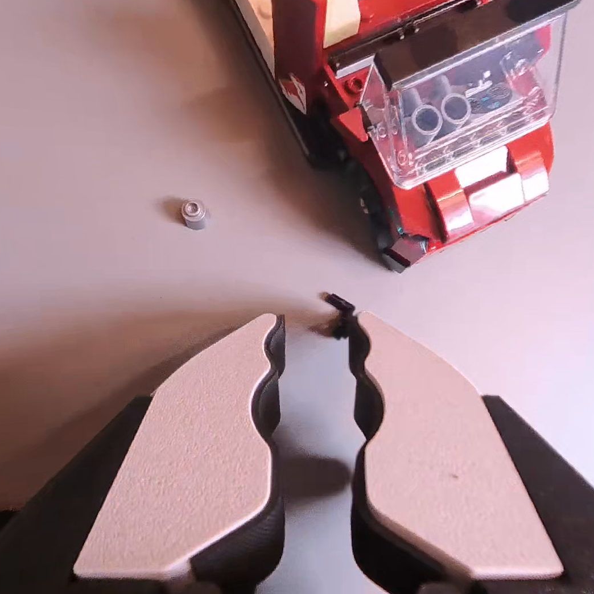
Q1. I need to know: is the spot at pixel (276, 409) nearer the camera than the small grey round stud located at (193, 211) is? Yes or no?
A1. Yes.

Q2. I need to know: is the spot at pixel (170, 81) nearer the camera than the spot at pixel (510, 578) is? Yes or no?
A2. No.

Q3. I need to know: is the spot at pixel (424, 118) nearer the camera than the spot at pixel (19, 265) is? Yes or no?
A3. Yes.

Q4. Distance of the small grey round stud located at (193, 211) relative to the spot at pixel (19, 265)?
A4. roughly 2.3 in

